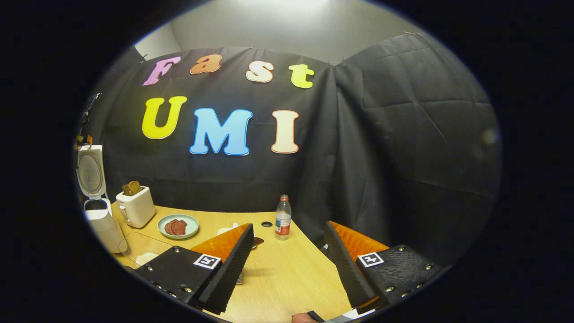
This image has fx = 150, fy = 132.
pixel <187, 159> vs pixel <274, 62> nearer: Pixel <187, 159>
distance between pixel <358, 220> and pixel <378, 119>: 0.608m
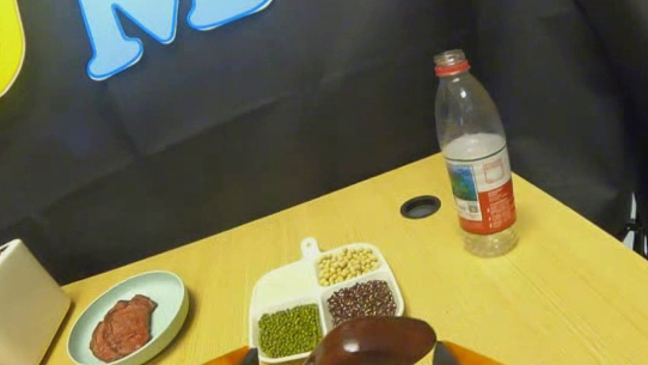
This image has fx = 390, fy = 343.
pixel <550, 220> vs pixel <495, 44> nearer: Pixel <550, 220>
distance between pixel <550, 220> and pixel <515, 139>: 0.298m
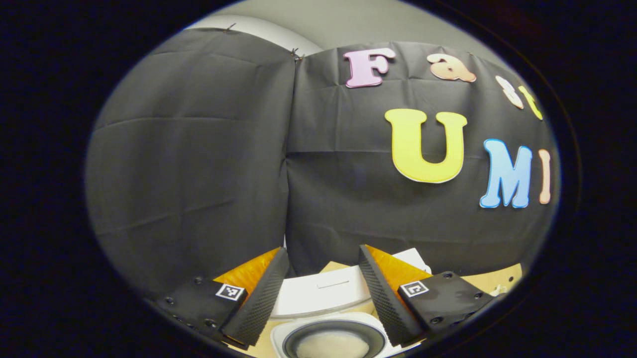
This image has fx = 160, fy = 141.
pixel <448, 142> vs pixel <256, 85> nearer: Pixel <448, 142>
distance between pixel <298, 72> and pixel <403, 282>: 1.193m
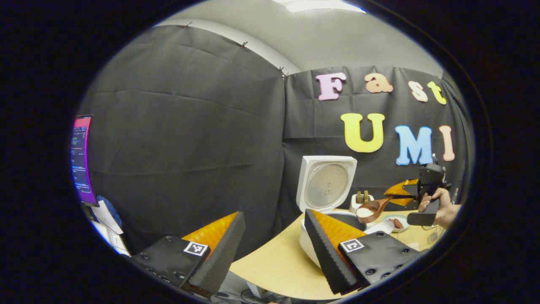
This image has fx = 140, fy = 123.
pixel <276, 150> vs pixel <222, 58> nearer: Pixel <222, 58>
distance between pixel <249, 82> and pixel <222, 58>: 0.312m
